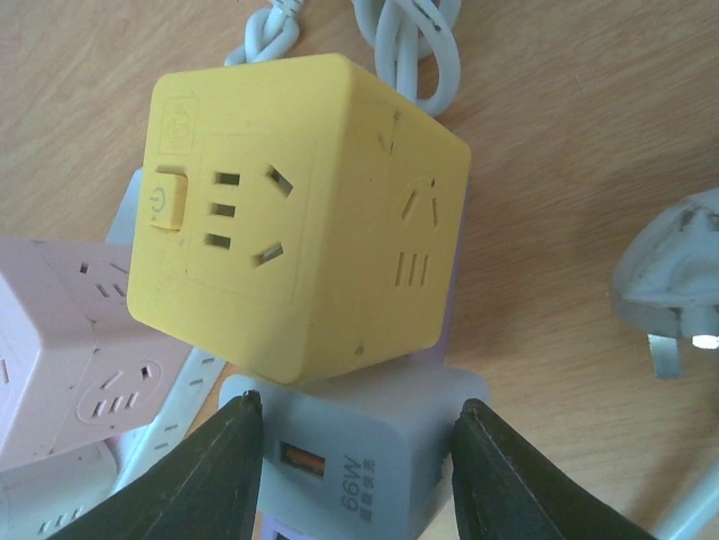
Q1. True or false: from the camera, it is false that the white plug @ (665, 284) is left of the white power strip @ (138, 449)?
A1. true

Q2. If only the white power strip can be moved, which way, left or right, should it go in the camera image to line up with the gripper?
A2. right

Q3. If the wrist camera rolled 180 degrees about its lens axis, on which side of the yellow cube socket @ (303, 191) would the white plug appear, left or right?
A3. left

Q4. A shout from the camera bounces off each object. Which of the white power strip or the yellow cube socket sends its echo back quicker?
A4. the yellow cube socket

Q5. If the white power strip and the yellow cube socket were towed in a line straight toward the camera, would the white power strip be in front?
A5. no

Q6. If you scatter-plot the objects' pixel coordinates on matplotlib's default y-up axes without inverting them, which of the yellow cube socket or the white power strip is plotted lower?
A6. the yellow cube socket

